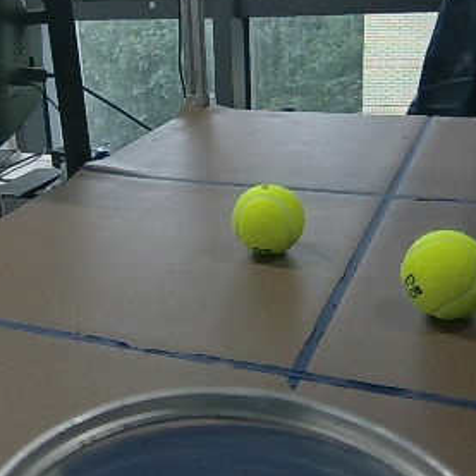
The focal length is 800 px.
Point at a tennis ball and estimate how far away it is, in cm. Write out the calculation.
Location: (445, 267)
Endpoints: (447, 231), (447, 318)
Span in pixels = 318 - 231 = 87 px
Physical span ≈ 6.6 cm
Depth = focal length * physical span / span in pixels = 800 * 6.6 / 87 = 60.7 cm
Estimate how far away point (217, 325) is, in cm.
63.3
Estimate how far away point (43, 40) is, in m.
1.273
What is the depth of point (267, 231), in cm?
73.3
